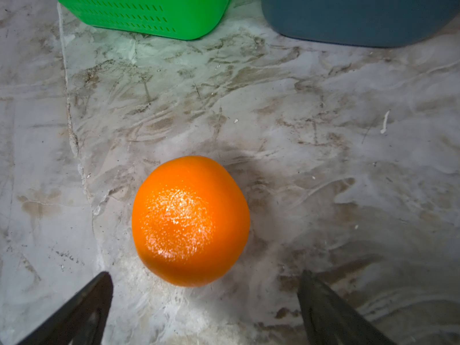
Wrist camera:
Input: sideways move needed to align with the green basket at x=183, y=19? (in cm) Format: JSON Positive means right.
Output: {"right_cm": -2.1}
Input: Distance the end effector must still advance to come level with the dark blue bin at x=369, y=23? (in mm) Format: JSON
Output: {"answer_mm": 109}
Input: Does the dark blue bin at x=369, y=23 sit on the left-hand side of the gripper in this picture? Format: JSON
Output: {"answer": false}
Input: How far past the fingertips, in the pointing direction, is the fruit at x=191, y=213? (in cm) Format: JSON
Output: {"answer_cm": 2.6}
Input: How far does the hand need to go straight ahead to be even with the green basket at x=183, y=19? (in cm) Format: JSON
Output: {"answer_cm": 15.1}
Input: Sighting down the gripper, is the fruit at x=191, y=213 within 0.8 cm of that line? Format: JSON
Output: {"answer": false}
